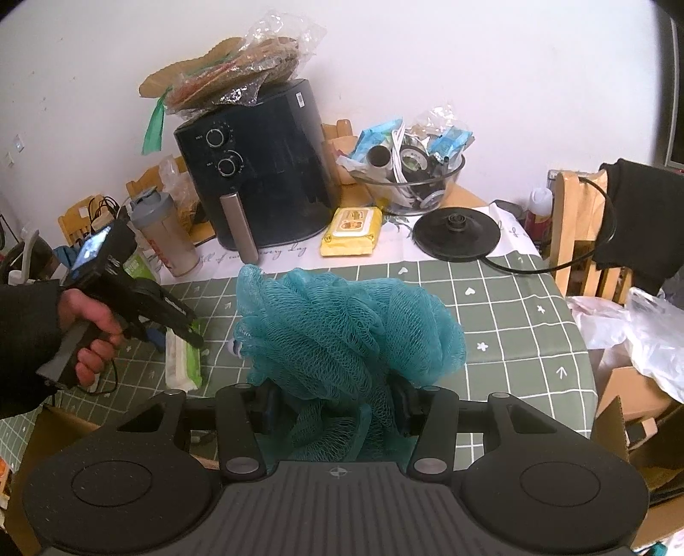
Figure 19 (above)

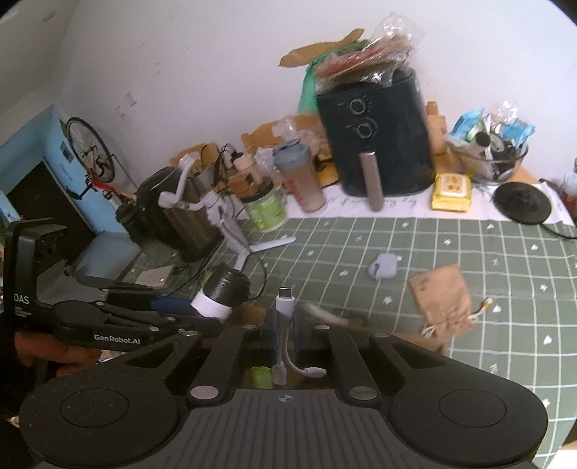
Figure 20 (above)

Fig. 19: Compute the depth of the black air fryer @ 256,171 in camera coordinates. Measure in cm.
Roughly 49.6 cm.
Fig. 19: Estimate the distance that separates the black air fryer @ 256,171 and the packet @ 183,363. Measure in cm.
approx 32.6 cm
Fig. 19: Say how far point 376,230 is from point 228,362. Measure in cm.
32.1 cm
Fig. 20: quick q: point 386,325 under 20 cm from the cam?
No.
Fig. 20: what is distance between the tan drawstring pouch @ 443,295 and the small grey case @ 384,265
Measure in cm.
Looks like 12.4 cm.
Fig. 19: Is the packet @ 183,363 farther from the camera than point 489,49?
No.
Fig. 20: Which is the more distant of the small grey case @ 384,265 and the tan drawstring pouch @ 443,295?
The small grey case lies farther out.
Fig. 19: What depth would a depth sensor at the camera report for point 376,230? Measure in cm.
I'd say 54.0 cm.
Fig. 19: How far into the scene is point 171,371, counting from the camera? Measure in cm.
It's about 37.8 cm away.
